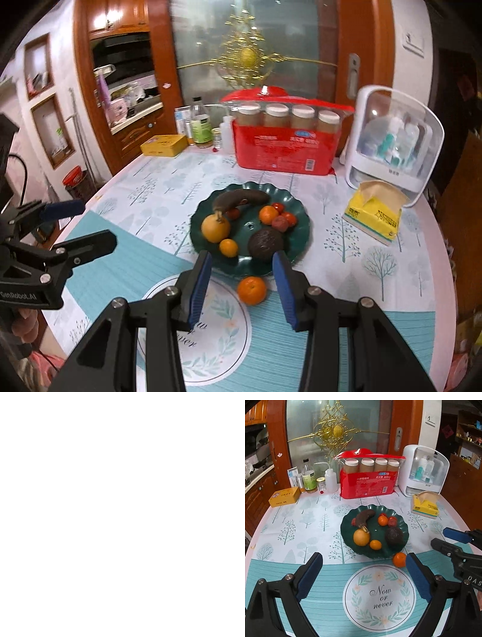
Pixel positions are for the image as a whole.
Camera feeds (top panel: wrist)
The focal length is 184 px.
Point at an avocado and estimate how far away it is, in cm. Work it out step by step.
Location: (265, 243)
Edge pixels: (250, 256), (281, 232)
Apparent size = sqrt((281 - 250)^2 + (256 - 232)^2) = 39 px
Real size: about 6.4 cm
Depth = focal length * real size / apparent size = 184 * 6.4 / 39 = 30.2 cm
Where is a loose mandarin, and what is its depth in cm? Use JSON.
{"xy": [252, 290], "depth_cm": 25.5}
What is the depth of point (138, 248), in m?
0.35
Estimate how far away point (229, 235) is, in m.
0.37
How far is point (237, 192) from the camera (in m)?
0.38
